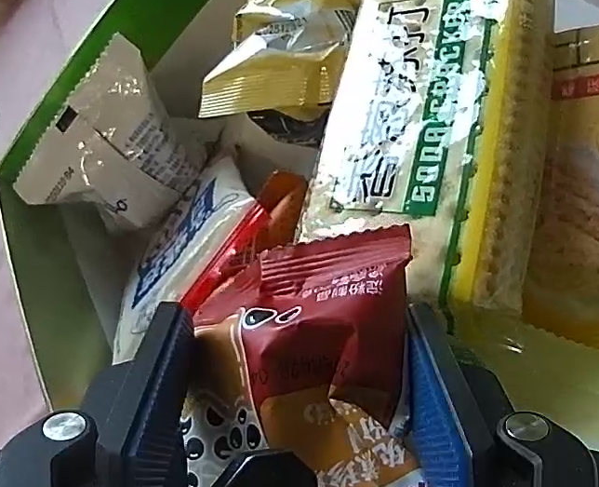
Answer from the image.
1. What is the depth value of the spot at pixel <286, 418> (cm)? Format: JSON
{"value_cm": 10.5}
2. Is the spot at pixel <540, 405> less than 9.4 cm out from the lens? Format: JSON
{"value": false}
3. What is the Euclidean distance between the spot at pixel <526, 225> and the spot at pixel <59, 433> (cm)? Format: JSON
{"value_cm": 10.1}
